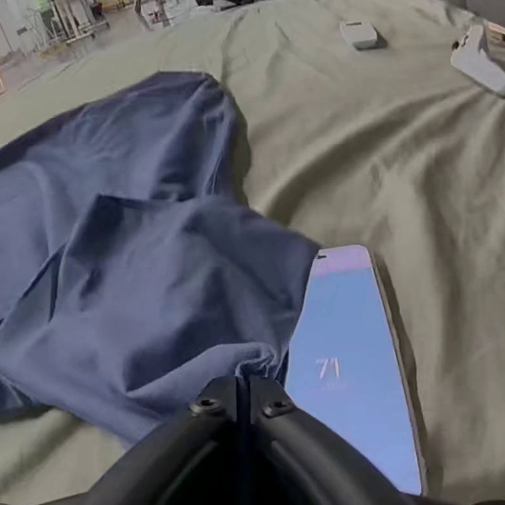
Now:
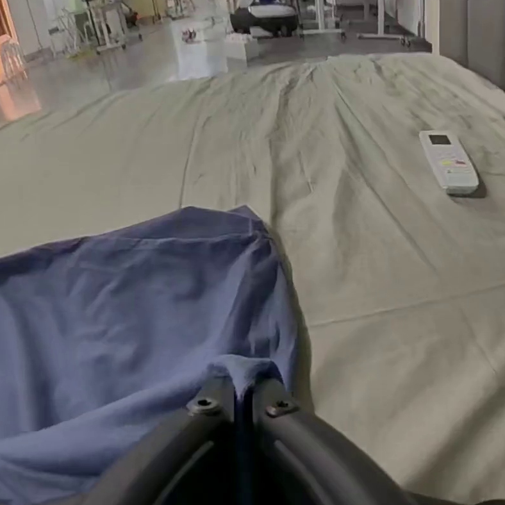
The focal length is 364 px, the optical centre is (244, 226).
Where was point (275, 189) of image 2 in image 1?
[225, 68]
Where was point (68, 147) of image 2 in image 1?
[60, 87]
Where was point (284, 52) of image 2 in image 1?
hidden
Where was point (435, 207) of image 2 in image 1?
[345, 57]
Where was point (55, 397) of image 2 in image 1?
[67, 191]
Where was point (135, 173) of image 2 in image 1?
[119, 84]
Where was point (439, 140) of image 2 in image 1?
[353, 24]
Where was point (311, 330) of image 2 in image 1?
[248, 118]
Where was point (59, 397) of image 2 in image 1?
[70, 190]
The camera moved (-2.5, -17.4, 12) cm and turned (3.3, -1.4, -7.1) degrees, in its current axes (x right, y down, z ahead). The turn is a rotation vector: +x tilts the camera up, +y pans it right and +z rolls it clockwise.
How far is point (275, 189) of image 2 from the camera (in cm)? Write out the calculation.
Match in image 1: (225, 68)
Lens distortion: too large to triangulate
Depth: about 42.6 cm
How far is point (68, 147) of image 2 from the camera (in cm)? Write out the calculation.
Match in image 1: (60, 87)
Lens distortion: too large to triangulate
Depth: about 64.5 cm
